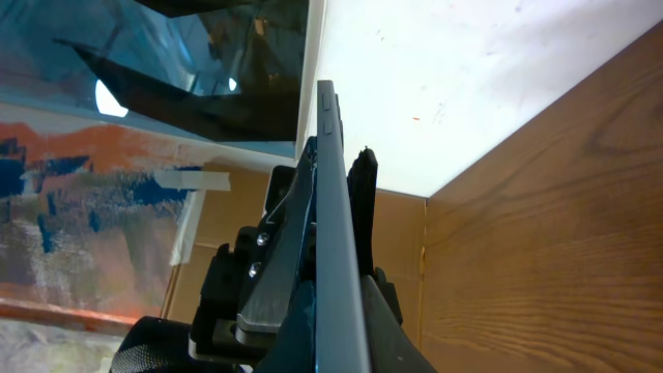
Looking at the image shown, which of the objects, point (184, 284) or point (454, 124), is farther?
point (184, 284)

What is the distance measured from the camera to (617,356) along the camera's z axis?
0.332 meters

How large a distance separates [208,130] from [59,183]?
37.1cm

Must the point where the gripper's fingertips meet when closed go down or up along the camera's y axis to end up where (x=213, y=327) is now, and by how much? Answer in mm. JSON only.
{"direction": "down", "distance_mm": 30}

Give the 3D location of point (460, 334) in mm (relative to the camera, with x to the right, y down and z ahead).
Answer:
(246, 279, 623)

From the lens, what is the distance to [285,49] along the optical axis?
616 millimetres

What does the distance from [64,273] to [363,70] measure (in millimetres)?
778

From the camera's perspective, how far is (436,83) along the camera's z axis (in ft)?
1.644

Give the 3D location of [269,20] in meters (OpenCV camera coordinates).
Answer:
(-0.098, -0.276, 0.562)

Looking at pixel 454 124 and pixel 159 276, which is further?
pixel 159 276

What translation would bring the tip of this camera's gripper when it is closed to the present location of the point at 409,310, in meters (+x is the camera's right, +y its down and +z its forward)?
(0.198, 0.272, 0.723)

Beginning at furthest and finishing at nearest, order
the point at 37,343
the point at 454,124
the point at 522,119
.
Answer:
the point at 37,343, the point at 454,124, the point at 522,119

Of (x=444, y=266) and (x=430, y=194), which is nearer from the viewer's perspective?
(x=444, y=266)

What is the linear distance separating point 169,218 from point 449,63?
0.700 m

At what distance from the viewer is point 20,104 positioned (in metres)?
0.860

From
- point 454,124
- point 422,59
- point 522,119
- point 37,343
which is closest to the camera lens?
point 422,59

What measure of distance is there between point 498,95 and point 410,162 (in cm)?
27.0

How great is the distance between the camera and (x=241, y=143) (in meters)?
0.901

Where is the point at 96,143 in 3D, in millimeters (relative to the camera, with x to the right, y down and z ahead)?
(-591, -105, 850)

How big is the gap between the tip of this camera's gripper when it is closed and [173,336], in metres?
0.156

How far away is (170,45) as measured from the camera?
0.666 meters

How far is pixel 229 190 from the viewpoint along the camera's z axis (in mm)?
856

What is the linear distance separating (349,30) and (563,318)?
0.448m

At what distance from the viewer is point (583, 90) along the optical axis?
0.437 m

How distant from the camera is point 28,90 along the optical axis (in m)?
0.874

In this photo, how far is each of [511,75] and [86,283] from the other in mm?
921

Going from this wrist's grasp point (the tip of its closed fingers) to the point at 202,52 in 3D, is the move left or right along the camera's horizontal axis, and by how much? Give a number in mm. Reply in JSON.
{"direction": "left", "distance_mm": 252}
